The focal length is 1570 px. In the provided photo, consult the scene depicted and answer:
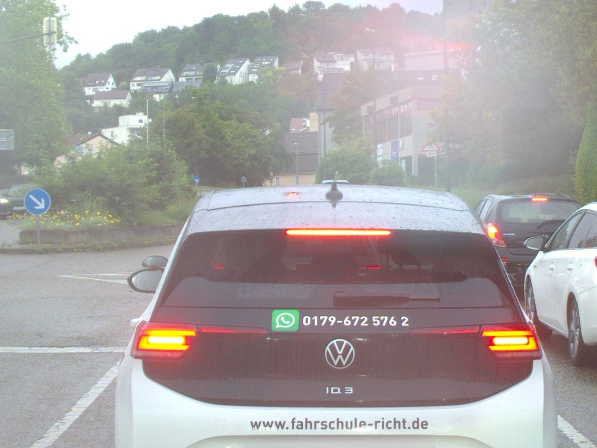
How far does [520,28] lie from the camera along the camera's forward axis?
57.6m

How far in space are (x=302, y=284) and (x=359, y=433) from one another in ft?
1.91

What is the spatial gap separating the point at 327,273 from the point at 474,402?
714 mm

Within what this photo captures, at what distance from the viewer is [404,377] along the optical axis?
573 cm

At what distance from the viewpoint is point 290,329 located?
5.82 metres

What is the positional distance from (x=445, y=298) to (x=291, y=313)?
0.58 meters

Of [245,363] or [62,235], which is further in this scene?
[62,235]

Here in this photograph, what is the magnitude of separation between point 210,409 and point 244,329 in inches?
12.4

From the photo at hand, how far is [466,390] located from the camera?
19.1 feet

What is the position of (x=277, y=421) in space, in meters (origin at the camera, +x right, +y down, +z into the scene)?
(-0.08, 0.72, 5.77)

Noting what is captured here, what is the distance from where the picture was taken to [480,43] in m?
56.6

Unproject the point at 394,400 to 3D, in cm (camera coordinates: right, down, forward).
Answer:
(35, 64, 573)

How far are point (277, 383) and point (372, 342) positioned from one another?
1.25 ft

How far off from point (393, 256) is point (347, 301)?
0.24 metres

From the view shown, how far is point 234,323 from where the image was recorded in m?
5.87

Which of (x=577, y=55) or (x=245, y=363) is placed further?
(x=577, y=55)

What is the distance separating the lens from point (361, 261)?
5830mm

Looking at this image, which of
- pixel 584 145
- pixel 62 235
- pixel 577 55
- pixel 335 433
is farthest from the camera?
pixel 577 55

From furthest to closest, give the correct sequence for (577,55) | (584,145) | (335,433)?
1. (577,55)
2. (584,145)
3. (335,433)

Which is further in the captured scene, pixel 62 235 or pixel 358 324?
pixel 62 235

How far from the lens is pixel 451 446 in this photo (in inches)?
225

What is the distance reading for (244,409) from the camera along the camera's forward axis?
5749 millimetres

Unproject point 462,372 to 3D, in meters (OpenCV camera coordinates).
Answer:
(0.60, 0.54, 5.75)
